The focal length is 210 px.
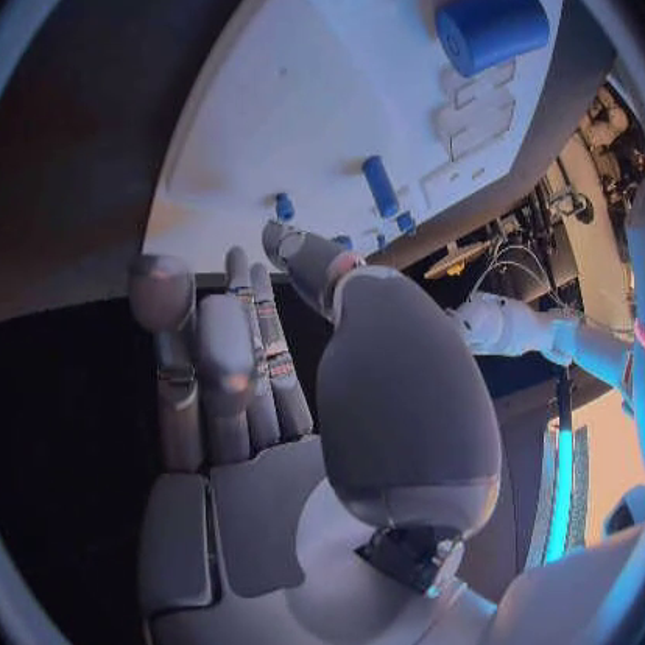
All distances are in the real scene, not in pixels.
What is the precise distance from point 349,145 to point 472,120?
10.4 cm

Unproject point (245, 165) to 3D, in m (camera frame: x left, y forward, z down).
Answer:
(0.050, 0.115, -0.081)

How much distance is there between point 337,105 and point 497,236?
1522 millimetres

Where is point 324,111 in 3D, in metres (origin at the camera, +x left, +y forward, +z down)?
(-0.002, 0.100, -0.101)

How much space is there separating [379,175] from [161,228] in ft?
0.559

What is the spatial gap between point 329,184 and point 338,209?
0.047 meters

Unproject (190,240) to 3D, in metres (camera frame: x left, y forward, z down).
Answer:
(0.114, 0.153, -0.056)

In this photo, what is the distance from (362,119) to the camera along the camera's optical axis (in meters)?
0.113

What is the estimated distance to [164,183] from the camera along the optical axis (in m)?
0.094

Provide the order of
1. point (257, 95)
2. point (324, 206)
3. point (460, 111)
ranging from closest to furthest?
point (257, 95) < point (460, 111) < point (324, 206)

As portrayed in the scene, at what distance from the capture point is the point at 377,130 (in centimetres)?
12.6

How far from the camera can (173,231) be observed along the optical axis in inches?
5.18

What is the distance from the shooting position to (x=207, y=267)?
0.676 feet

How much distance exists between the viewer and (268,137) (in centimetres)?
10.3

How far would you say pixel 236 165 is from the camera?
0.364 ft

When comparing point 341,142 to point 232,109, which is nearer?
point 232,109

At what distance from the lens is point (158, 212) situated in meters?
0.108

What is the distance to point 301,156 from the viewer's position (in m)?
0.127

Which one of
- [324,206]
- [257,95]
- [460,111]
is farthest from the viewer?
[324,206]

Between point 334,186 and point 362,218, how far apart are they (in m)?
0.093

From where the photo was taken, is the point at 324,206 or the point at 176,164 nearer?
the point at 176,164

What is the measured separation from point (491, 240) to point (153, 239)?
1751mm
